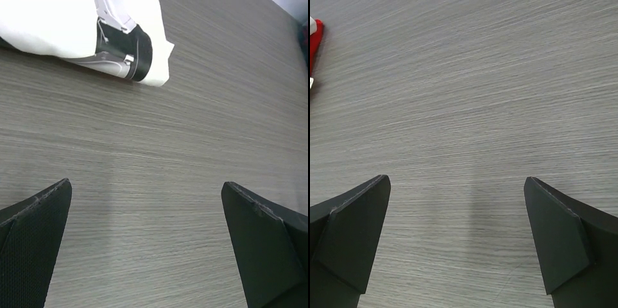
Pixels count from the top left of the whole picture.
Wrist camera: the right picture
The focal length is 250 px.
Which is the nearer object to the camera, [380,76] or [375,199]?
[375,199]

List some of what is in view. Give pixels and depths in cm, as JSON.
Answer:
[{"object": "red tee", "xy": [312, 52], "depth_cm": 46.5}, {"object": "table", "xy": [510, 96], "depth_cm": 26.7}]

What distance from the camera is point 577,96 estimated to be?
0.781ft

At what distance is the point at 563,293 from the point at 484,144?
17.7 cm

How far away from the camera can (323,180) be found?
0.347 meters

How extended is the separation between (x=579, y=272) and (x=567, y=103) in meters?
0.189

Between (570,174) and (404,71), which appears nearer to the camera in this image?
(570,174)

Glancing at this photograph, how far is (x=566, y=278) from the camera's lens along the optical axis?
0.094 metres

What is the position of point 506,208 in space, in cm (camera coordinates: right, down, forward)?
(3.8, 5.0, 23.1)

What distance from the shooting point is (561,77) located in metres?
0.251

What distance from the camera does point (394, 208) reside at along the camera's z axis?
0.282m

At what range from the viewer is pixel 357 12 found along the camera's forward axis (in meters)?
0.456

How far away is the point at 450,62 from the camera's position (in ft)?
1.046

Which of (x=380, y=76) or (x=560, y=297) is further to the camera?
(x=380, y=76)

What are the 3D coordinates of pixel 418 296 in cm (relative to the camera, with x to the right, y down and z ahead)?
(-4.3, 13.6, 23.7)

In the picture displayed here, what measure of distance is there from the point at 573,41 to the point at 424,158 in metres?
0.200

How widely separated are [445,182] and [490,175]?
0.049m

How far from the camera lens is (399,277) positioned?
252 millimetres
